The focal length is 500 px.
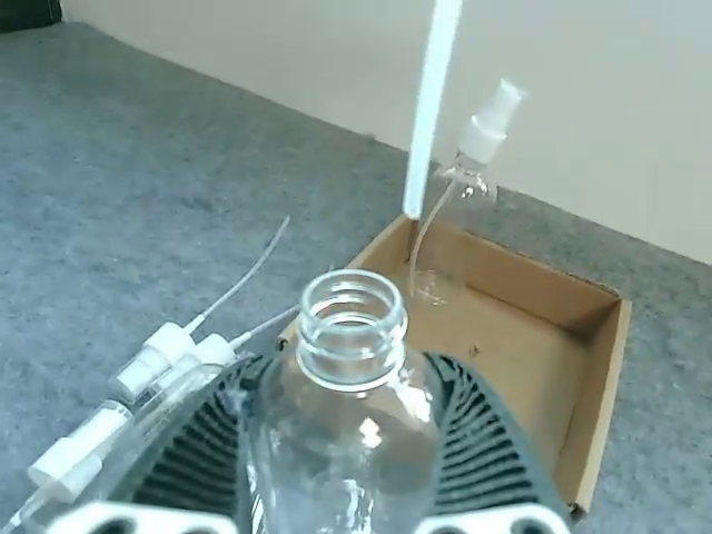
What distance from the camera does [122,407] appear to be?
0.232 metres

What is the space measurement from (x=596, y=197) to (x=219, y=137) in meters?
0.342

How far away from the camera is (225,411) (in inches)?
3.89

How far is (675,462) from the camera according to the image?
0.881 ft

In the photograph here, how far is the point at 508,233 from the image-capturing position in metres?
0.414

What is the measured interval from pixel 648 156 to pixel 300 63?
0.333 metres

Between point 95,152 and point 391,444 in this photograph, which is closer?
point 391,444

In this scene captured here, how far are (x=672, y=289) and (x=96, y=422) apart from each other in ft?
1.286

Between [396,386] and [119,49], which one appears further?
[119,49]

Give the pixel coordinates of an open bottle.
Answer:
(350, 323)

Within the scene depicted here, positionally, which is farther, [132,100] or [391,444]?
[132,100]

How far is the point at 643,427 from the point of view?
28.3cm

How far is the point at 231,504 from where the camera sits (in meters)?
0.083

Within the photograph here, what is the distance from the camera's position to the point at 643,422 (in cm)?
28.6

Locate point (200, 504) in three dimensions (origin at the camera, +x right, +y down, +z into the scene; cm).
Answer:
(-2.7, 3.8, 8.1)

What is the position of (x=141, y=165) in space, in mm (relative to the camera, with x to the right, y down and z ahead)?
(-186, -84, 412)

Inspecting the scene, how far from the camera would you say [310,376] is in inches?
4.02

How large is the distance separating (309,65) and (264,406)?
1.529ft
